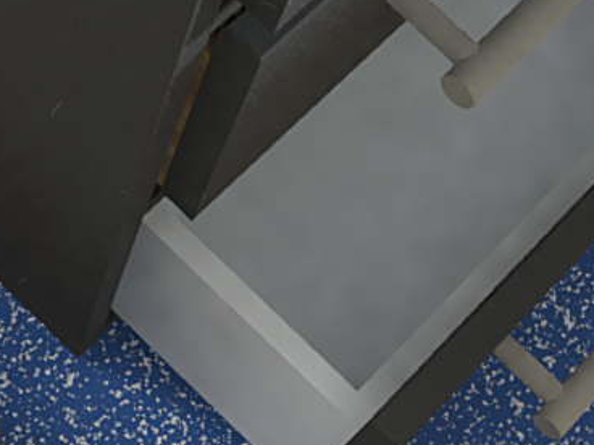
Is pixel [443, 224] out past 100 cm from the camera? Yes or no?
no
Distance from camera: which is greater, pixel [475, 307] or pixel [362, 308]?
Pixel [362, 308] sits farther back.
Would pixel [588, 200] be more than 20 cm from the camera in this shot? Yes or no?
yes
